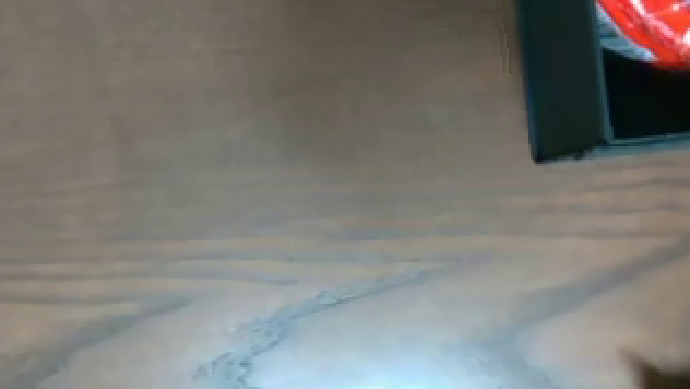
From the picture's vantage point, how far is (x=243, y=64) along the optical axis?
11.70 inches

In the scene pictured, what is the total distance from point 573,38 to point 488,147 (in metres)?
0.07

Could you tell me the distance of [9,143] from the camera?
0.980ft

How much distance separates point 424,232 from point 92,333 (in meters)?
0.14

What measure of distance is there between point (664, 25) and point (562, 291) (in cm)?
11.6

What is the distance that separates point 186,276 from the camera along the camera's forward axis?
0.30 meters

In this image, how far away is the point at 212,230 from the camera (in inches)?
11.69

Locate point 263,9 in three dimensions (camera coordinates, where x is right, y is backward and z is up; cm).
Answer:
(-3.3, -29.7, 7.7)

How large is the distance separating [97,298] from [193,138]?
7.6 cm

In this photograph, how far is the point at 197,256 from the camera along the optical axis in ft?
0.97

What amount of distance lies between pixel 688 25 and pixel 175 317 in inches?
8.88

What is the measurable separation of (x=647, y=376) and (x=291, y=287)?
15.5 cm

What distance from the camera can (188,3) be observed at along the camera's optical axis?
0.977ft

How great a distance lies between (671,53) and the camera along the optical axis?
244mm

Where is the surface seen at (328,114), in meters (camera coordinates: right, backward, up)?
(-0.006, -0.296, 0.033)

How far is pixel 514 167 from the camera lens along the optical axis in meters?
0.29

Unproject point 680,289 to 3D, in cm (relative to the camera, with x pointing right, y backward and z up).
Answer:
(14.3, -29.3, -4.1)

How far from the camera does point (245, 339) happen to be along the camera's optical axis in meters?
0.30
